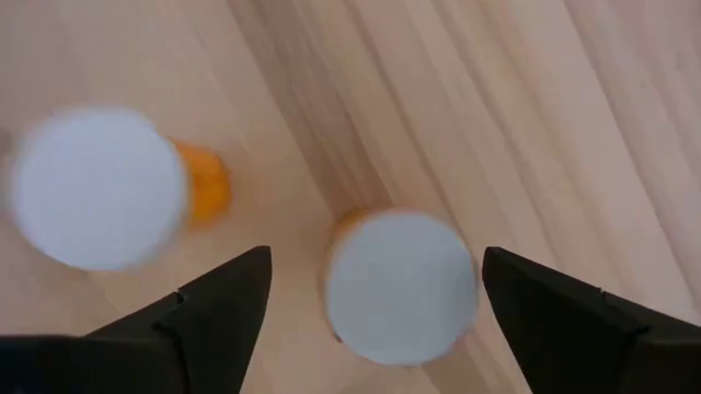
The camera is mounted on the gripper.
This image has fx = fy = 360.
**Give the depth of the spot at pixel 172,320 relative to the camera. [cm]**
6.2 centimeters

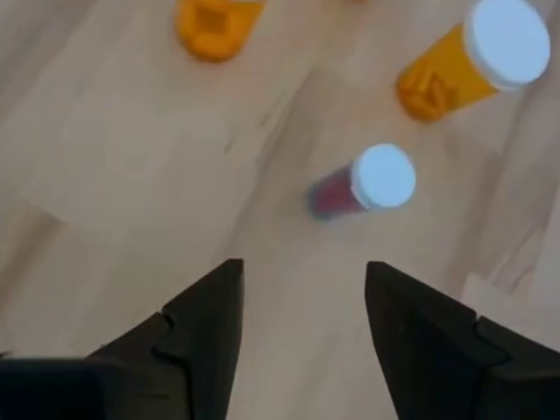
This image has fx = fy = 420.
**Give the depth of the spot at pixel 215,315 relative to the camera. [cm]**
7.4 centimeters

